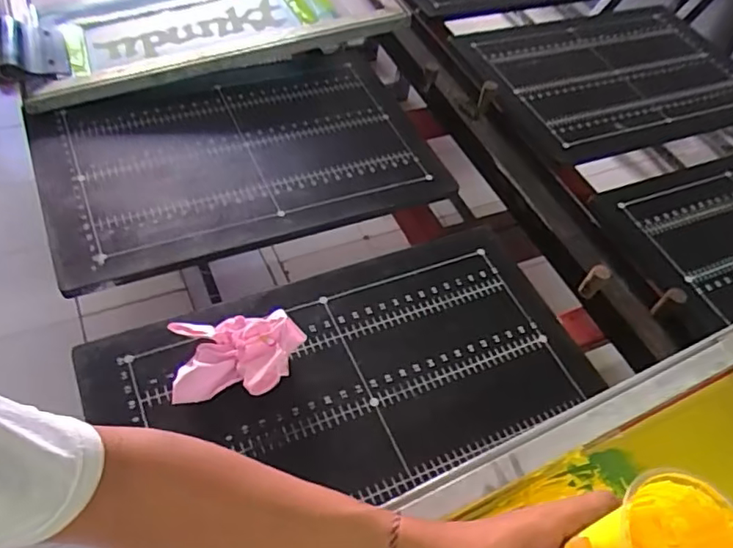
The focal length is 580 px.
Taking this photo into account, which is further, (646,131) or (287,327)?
(646,131)

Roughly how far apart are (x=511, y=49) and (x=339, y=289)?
648 millimetres

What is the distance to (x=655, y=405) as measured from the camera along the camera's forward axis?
0.568 metres

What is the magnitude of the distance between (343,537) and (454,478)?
17.4 cm

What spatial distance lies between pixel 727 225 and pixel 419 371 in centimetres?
57.3

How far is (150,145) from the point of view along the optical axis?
934 mm

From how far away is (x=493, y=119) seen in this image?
1.001 metres

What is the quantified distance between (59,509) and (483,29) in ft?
3.858

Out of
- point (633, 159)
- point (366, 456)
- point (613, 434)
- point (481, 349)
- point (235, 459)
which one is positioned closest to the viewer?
point (235, 459)

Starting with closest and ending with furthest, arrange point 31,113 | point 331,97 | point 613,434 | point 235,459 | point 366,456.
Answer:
point 235,459 < point 613,434 < point 366,456 < point 31,113 < point 331,97

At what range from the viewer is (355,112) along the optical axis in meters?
1.006

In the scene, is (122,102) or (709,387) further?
(122,102)

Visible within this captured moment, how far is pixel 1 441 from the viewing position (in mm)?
309

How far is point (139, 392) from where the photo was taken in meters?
0.666

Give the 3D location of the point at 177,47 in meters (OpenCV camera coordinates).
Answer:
(-0.334, -0.400, 1.043)

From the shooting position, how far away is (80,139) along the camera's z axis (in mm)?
941

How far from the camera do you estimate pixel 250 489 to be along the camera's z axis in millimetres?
390

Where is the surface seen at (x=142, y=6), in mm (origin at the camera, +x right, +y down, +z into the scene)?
(-424, -505, 1121)

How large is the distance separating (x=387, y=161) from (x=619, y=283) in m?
0.399

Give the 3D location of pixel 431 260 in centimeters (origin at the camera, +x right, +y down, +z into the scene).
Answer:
(9.1, -1.9, 82.7)

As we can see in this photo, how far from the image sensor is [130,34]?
3.613ft

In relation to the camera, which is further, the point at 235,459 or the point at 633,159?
the point at 633,159

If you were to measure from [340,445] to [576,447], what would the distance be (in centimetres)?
25.4
